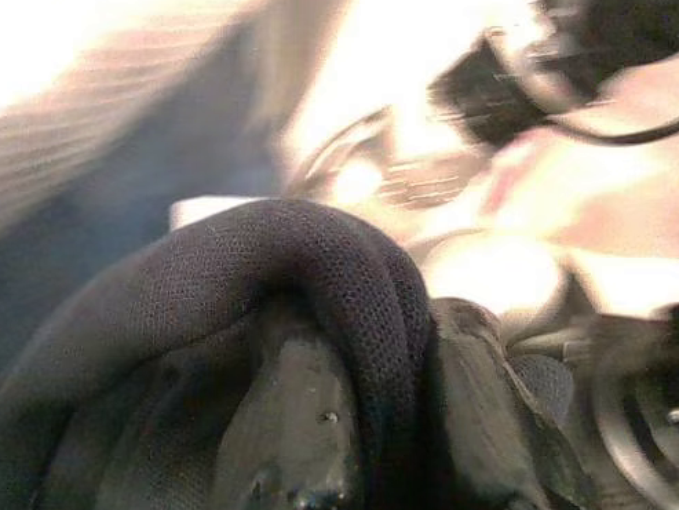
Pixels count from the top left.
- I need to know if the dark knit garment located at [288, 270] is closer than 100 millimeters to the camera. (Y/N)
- Y.
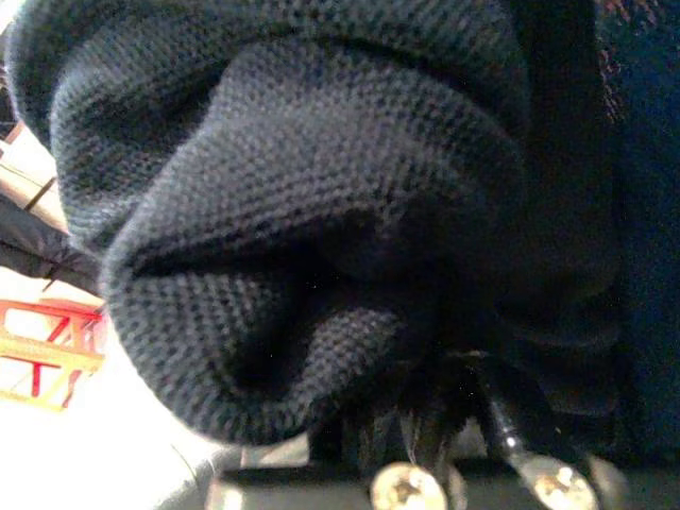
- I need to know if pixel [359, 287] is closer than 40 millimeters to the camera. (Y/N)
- N.
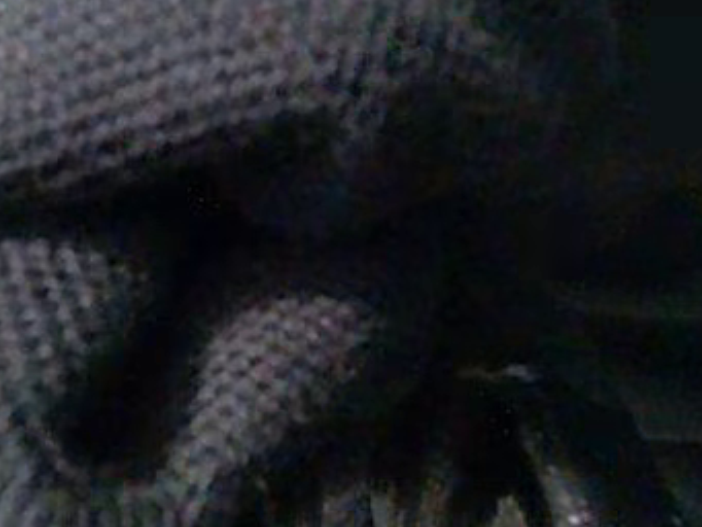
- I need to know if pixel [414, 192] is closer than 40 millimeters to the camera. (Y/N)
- N.
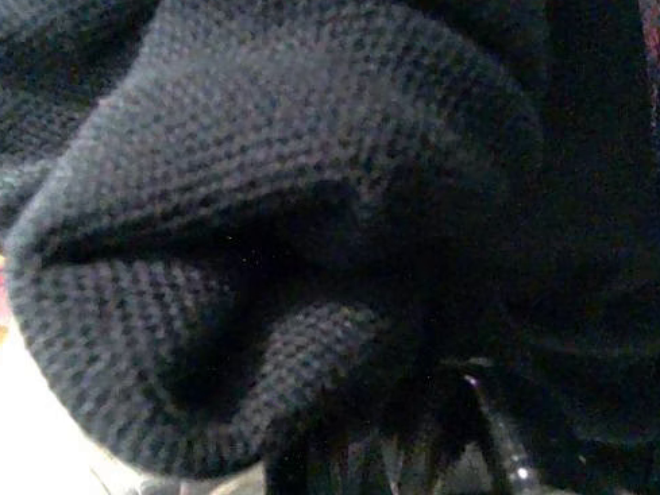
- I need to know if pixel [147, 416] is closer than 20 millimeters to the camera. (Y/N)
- N.
